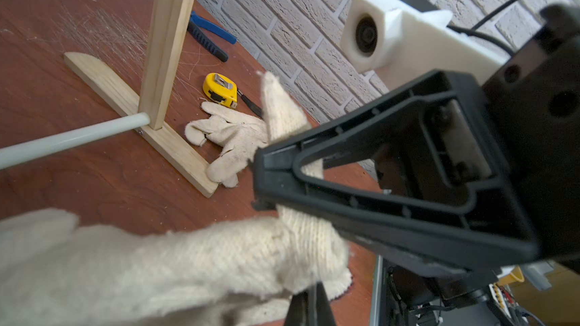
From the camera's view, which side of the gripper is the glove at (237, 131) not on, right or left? right
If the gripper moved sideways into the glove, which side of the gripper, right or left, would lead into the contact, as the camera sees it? left
